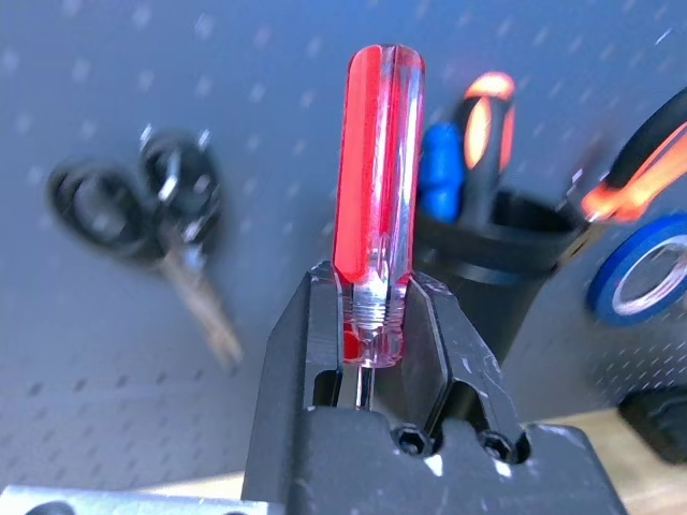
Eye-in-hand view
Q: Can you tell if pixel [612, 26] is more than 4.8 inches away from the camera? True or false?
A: true
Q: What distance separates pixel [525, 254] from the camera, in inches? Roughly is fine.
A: around 6 inches
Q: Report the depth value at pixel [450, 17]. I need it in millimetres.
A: around 205 millimetres
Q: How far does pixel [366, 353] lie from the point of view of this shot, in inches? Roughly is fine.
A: around 4 inches
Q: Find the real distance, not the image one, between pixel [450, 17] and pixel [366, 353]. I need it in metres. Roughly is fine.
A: around 0.18 metres
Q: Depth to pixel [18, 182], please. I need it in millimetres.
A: around 194 millimetres
